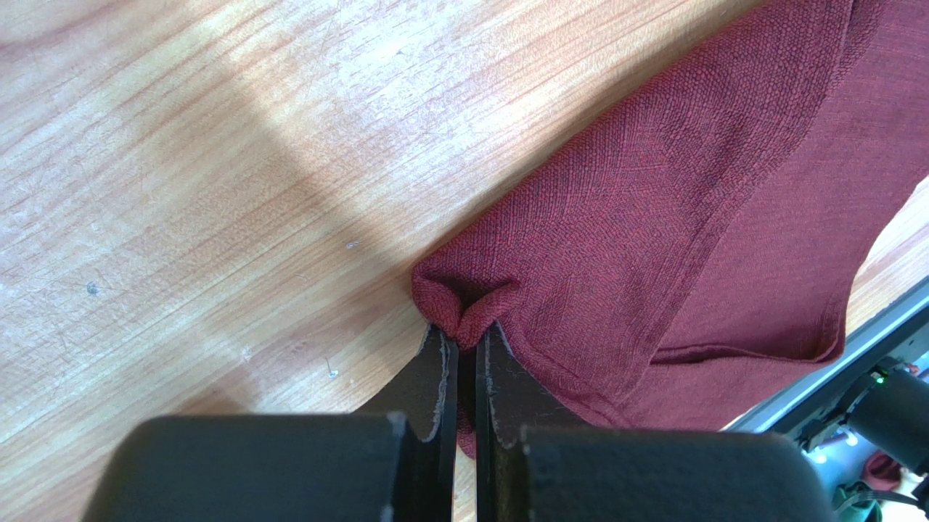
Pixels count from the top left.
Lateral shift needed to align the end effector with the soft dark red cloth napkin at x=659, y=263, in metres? 0.071 metres right, roughly.
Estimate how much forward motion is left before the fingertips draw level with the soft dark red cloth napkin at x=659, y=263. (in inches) The soft dark red cloth napkin at x=659, y=263 is 1.3 inches ahead.
